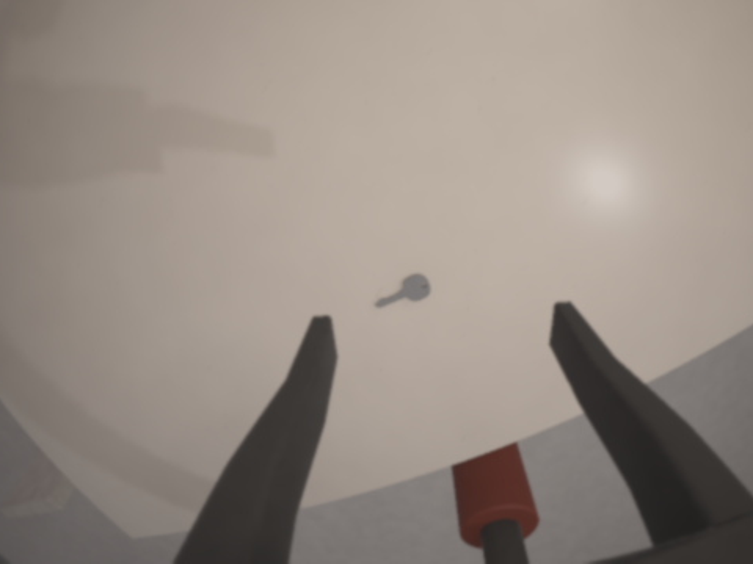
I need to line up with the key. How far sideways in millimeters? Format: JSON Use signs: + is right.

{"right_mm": -6}

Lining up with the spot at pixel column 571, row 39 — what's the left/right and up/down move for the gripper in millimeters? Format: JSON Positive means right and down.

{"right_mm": 103, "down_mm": -107}

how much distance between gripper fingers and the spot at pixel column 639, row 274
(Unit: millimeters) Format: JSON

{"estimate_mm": 263}

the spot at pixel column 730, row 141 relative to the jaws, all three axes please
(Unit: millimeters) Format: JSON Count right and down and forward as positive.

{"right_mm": 253, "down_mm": -51, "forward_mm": 183}

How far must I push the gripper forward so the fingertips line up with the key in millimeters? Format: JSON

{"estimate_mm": 176}

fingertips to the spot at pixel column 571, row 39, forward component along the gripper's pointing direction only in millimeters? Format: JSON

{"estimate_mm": 186}

